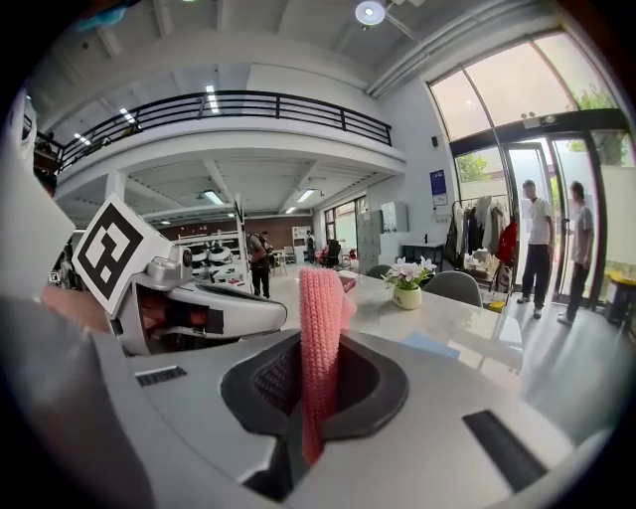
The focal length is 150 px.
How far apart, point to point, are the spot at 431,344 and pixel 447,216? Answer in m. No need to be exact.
3.0
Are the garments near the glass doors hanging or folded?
Hanging
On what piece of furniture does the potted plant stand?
The potted plant stands on the white table.
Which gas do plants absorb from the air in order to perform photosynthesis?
Carbon dioxide
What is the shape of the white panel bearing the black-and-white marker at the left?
Square
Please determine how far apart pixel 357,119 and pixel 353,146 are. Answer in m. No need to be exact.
1.0
